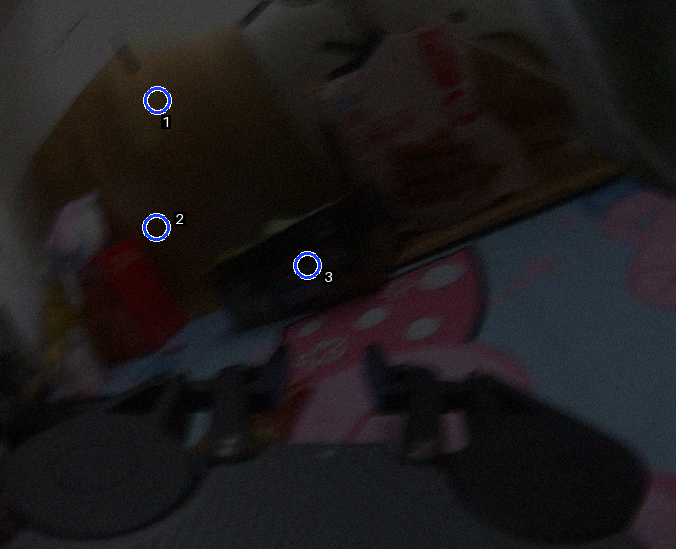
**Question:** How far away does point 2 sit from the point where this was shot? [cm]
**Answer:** 53.0cm

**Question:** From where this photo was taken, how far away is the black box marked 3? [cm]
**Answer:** 30.9cm

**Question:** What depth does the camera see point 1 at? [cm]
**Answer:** 43.4cm

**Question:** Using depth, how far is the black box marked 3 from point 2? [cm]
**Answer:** 38.2cm

